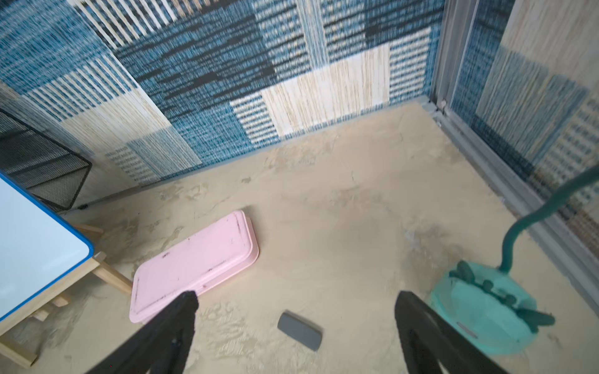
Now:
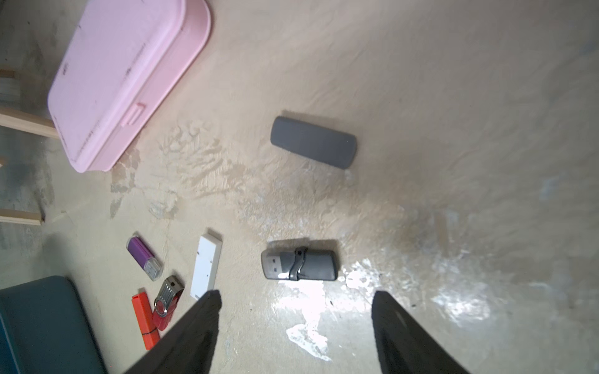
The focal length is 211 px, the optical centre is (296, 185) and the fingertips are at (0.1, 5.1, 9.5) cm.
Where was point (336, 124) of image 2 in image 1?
[312, 323]
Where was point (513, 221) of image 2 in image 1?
out of view
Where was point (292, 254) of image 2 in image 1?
out of view
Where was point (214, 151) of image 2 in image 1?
[239, 325]
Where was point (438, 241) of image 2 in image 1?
out of view
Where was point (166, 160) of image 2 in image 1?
[201, 325]
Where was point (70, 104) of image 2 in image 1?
[157, 275]
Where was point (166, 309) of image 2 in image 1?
out of view
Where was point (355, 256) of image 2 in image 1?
out of view
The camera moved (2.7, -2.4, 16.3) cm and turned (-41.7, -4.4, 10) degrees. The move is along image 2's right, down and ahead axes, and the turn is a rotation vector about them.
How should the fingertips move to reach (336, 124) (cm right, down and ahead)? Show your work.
Same point in image 1: (312, 323)
Lens distortion: small, but non-square pixels can throw off triangulation
Depth by eye ~ 12.8 cm
Right of the camera ~ 2.4 cm
Down from the camera ~ -3.5 cm
Offset = (right, down, depth) - fingertips = (2.4, -3.5, 12.8) - (0.1, 5.1, 9.5) = (2.3, -8.6, 3.3) cm
Is that point where the fingertips would close? no
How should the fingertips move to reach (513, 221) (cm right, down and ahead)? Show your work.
Same point in image 1: out of view, so can't triangulate
Depth by eye ~ 9.8 cm
Right of the camera = (x - centre x) * depth / focal length = (513 - 296) * 9.8 / 211 = 10.1 cm
Down from the camera = (y - centre y) * depth / focal length = (221 - 185) * 9.8 / 211 = 1.7 cm
Offset = (right, down, depth) - fingertips = (10.1, 1.7, 9.8) - (0.1, 5.1, 9.5) = (10.0, -3.4, 0.3) cm
Is that point where the fingertips would close? no
